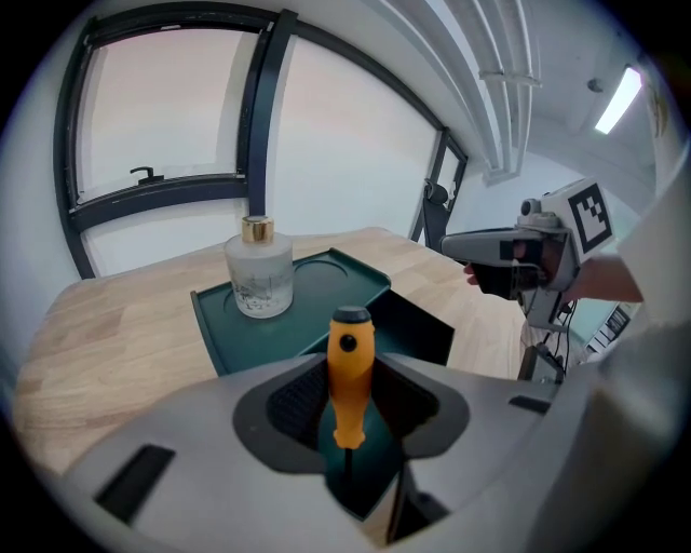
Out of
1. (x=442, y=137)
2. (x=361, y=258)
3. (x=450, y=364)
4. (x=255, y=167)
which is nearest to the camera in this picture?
(x=450, y=364)

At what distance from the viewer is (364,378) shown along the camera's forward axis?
0.309 ft

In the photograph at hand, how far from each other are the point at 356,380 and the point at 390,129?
1.352m

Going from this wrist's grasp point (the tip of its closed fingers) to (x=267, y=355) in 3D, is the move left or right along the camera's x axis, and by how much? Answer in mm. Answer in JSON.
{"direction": "left", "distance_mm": 69}

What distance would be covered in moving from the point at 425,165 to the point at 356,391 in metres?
1.819

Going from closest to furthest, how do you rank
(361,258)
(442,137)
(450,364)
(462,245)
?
(462,245)
(450,364)
(361,258)
(442,137)

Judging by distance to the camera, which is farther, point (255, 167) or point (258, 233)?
point (255, 167)

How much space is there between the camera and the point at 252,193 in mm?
575

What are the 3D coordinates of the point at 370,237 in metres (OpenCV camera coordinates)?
(0.111, -0.161, 0.656)

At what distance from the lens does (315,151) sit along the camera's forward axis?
2.317ft

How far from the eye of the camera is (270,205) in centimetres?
72.5

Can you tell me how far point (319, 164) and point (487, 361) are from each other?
0.990 m

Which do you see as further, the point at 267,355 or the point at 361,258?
the point at 361,258

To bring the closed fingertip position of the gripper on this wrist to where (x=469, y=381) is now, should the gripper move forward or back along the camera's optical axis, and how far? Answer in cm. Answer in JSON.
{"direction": "back", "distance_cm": 5.4}

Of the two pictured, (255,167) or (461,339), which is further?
(255,167)

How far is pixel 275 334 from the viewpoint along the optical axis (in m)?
0.136

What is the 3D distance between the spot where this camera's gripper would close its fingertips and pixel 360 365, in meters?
0.018

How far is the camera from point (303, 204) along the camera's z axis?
832mm

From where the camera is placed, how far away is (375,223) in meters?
1.269

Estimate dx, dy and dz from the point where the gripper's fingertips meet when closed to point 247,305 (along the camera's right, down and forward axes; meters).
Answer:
(-0.096, -0.027, 0.026)

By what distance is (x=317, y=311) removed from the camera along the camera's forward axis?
17.1 centimetres

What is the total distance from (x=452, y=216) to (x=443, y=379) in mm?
2652

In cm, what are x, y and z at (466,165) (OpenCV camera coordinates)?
(168.5, -151.3, 166.3)

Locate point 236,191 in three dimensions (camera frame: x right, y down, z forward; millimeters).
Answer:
(-439, -347, 557)

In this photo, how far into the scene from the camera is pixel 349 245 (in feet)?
1.760

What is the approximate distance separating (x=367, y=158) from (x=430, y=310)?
3.342 feet

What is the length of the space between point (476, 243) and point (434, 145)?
70.81 inches
